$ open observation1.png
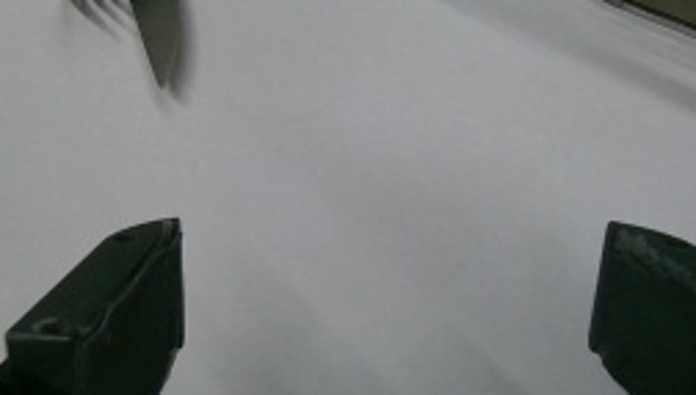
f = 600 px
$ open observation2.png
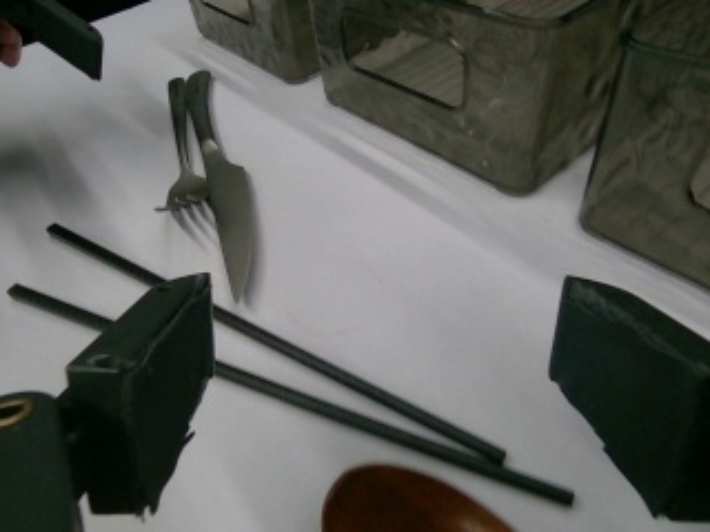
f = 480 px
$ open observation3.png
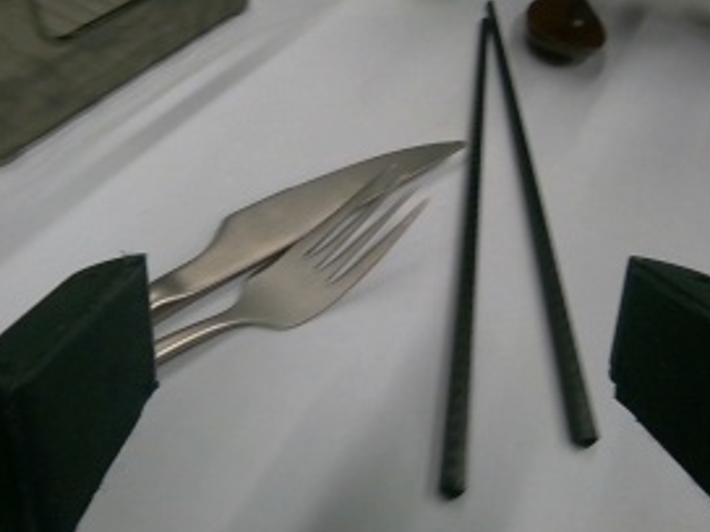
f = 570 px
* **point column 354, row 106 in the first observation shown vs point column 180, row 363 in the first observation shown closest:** Point column 180, row 363 in the first observation shown
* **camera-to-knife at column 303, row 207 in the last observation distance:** 190 mm
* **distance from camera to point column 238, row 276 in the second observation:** 200 mm
